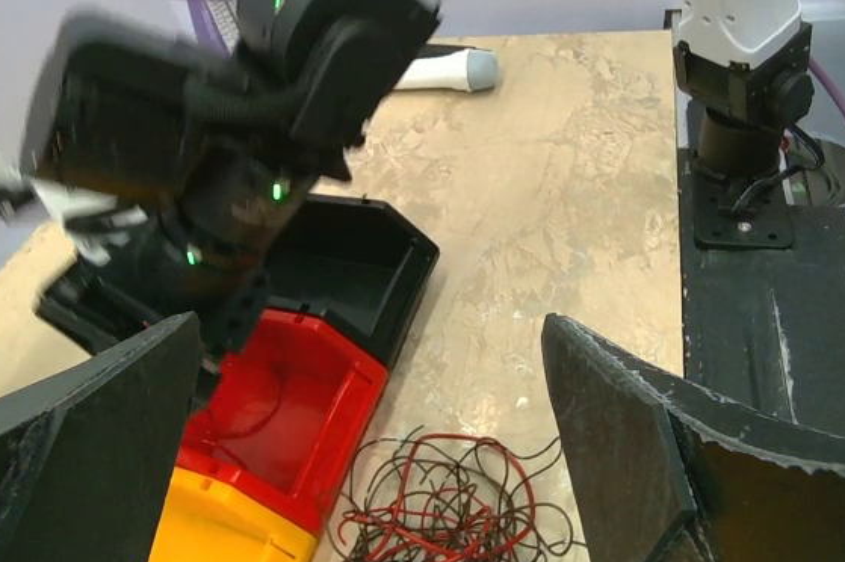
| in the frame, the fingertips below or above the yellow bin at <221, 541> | above |
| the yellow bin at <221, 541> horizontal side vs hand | left |
